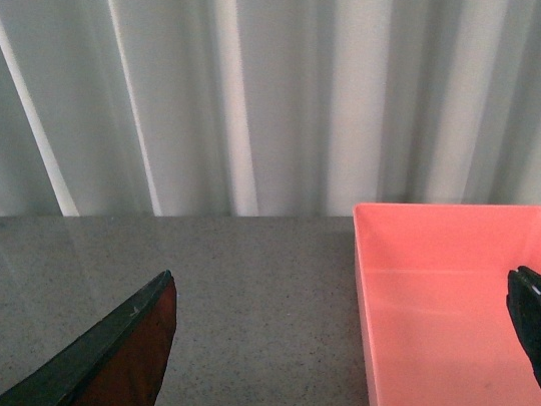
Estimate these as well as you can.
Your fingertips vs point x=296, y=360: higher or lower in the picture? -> higher
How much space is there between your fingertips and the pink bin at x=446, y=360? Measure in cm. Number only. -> 38.9
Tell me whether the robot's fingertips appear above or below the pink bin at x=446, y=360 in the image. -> above
